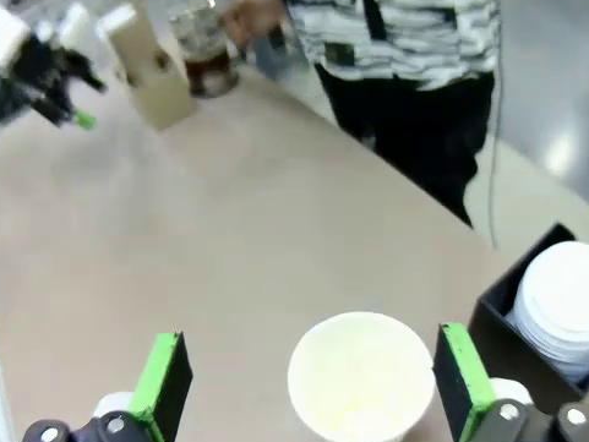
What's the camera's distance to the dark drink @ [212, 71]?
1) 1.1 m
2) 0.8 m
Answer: 2
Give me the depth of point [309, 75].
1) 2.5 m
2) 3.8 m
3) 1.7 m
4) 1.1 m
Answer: 1
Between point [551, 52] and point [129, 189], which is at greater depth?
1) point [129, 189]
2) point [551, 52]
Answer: 2
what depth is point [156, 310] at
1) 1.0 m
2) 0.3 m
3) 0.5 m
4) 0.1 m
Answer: 3
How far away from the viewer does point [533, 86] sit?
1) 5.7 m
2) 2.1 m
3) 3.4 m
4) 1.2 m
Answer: 2
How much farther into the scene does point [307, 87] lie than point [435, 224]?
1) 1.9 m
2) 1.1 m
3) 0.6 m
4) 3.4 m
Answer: 1
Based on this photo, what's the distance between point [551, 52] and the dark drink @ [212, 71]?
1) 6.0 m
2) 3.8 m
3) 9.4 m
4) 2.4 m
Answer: 4
